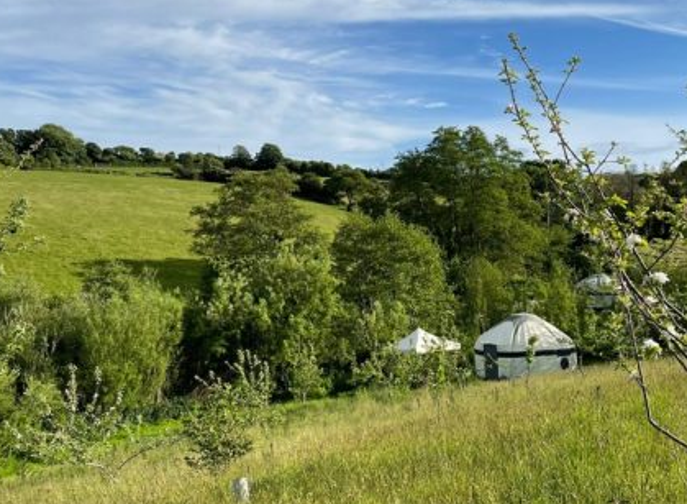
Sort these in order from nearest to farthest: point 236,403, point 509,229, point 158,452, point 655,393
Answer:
point 655,393 < point 236,403 < point 158,452 < point 509,229

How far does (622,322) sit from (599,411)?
5.54m

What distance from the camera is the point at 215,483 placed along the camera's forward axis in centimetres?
945

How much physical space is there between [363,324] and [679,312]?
1352 inches

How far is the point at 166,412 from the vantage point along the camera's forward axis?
32.9 metres

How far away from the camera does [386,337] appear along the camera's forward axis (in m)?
37.8

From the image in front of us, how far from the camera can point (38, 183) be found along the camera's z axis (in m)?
73.8

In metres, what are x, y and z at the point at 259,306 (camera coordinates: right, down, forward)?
(-4.46, 2.91, 37.23)

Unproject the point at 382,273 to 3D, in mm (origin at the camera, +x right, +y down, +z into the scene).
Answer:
(2482, 1289, 41635)

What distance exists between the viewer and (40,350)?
31514 millimetres

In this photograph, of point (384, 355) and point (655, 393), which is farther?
point (384, 355)

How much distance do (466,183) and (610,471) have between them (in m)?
46.1

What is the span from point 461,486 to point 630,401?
13.7 ft

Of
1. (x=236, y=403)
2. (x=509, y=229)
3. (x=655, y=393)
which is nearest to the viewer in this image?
(x=655, y=393)

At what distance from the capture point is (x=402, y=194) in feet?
174

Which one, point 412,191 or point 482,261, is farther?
point 412,191

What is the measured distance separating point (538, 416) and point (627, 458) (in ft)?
12.2

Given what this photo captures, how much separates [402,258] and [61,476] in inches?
1057

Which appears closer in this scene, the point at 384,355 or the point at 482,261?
the point at 384,355

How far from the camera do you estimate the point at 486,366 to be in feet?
117

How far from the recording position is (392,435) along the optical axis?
10602mm

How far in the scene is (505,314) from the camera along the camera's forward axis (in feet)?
136

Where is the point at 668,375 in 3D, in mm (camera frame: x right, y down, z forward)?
(5641, 2129, 11606)
